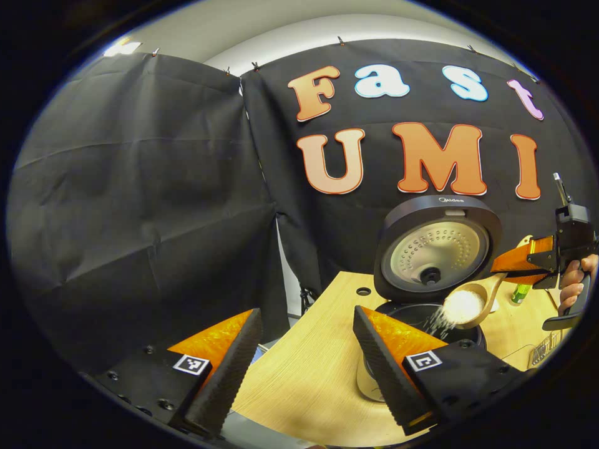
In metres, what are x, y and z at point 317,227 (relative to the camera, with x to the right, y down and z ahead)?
(0.096, 0.017, 1.032)

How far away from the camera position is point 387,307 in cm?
35.3

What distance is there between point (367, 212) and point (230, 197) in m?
0.59

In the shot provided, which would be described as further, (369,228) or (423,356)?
(369,228)

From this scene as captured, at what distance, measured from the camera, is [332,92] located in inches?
28.10

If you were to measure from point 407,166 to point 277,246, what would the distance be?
0.83 meters

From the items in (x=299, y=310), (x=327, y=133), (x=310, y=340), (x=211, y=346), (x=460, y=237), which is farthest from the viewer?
(x=299, y=310)

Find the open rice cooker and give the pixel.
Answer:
(432, 249)

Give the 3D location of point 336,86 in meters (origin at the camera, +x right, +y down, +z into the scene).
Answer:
(0.164, -0.723, 0.696)

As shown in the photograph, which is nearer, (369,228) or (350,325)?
(350,325)

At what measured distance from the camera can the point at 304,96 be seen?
2.596 ft

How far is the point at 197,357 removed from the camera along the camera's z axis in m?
0.07

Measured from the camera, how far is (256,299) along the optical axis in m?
0.95

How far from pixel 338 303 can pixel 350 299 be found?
5.0 centimetres

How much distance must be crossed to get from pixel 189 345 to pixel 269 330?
1.20m

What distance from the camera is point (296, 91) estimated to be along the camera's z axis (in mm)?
803

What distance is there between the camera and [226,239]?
762 millimetres

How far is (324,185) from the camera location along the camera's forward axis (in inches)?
35.31
